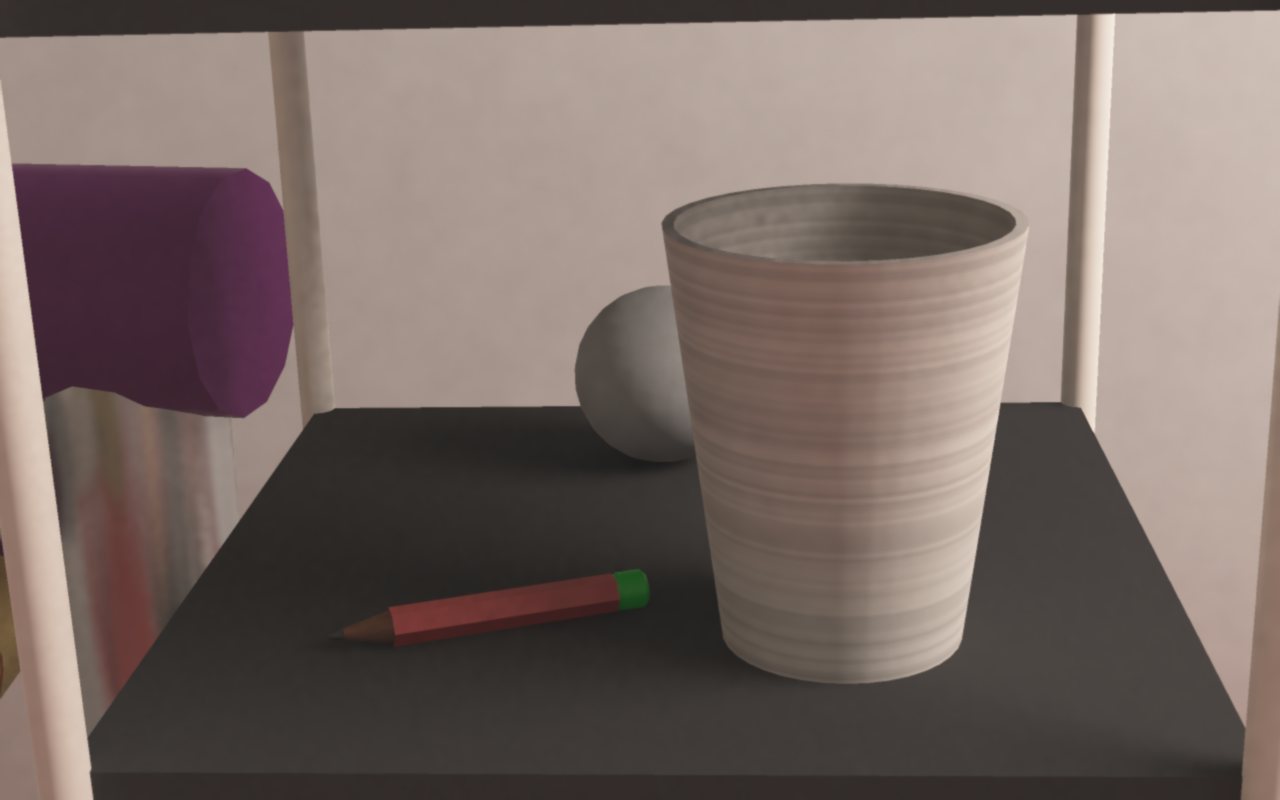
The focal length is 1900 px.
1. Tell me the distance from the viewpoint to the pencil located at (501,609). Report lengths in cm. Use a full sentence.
The estimated depth of the pencil located at (501,609) from the camera is 49.2 cm.
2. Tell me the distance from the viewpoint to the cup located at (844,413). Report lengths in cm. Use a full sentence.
The estimated depth of the cup located at (844,413) from the camera is 43.1 cm.
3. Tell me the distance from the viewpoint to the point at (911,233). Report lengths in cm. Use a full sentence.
The estimated depth of the point at (911,233) from the camera is 49.3 cm.
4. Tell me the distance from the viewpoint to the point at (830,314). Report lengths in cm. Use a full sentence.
The estimated depth of the point at (830,314) from the camera is 42.2 cm.
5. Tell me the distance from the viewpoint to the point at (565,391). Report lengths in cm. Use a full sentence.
The estimated depth of the point at (565,391) from the camera is 119.2 cm.
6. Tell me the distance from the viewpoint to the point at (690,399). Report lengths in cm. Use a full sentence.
The estimated depth of the point at (690,399) from the camera is 46.3 cm.
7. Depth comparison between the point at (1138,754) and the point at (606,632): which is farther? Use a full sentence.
Of the point at (1138,754) and the point at (606,632), the more distant from the viewpoint is the point at (606,632).
